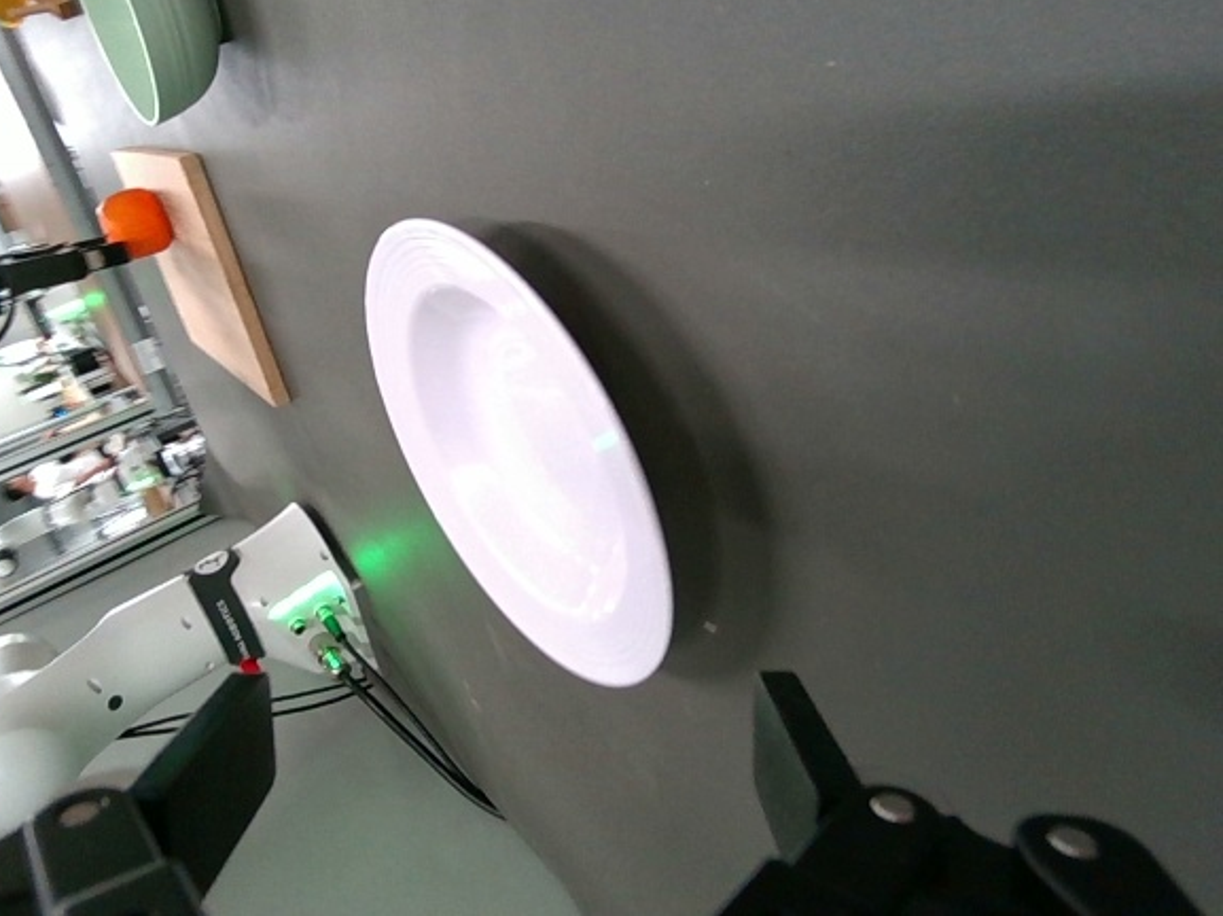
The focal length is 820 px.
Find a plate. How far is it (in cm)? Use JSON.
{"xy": [513, 452], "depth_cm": 40.0}
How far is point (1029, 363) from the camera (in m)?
0.182
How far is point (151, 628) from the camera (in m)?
0.831
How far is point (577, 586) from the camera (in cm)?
37.6
